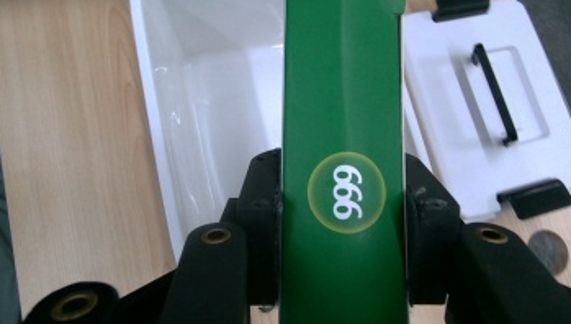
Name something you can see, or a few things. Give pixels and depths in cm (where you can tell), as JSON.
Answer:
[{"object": "box", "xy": [344, 128], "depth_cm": 8.2}, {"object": "open bin", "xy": [161, 63]}]

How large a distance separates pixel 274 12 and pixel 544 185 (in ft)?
1.044

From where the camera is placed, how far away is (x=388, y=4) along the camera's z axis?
85 millimetres

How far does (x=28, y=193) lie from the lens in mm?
343

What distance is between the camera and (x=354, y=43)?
8.4 centimetres

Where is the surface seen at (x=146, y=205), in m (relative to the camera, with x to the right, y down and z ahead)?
(-0.133, 0.042, 0.349)

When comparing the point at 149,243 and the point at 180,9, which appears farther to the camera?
the point at 149,243

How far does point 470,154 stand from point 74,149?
39.3 centimetres

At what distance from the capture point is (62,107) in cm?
36.2

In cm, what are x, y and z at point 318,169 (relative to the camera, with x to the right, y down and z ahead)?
(0.8, 0.2, 8.3)

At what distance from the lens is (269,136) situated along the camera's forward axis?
14.53 inches

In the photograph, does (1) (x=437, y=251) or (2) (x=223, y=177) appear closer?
(1) (x=437, y=251)

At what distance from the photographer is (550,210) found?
331mm

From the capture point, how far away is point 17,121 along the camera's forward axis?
35.6 centimetres

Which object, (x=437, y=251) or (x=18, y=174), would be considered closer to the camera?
(x=437, y=251)

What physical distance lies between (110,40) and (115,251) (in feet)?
0.708

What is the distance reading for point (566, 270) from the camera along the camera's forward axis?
366 mm

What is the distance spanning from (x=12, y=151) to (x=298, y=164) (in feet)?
1.228
